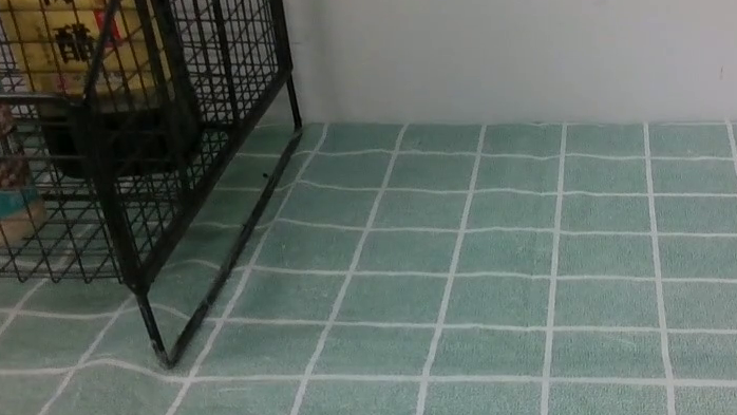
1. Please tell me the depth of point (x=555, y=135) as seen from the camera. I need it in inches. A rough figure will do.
23in
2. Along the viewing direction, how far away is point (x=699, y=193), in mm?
500mm
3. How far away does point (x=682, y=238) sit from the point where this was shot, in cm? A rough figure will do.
46cm
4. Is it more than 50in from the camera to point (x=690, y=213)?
no
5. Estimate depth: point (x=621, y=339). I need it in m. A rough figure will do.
0.40m
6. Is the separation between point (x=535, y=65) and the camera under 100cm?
yes
